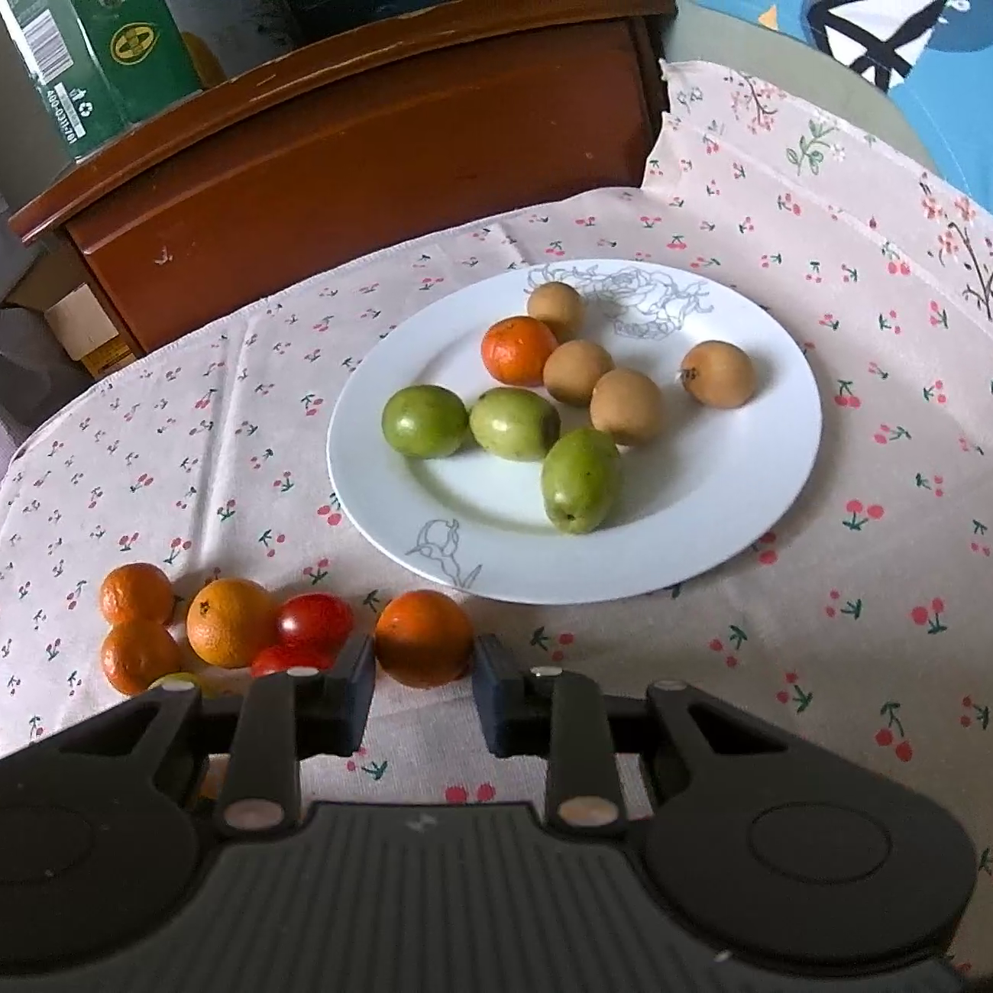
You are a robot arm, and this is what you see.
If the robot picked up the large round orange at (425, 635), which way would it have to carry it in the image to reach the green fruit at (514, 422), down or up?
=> up
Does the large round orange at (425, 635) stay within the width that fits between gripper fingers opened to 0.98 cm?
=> no
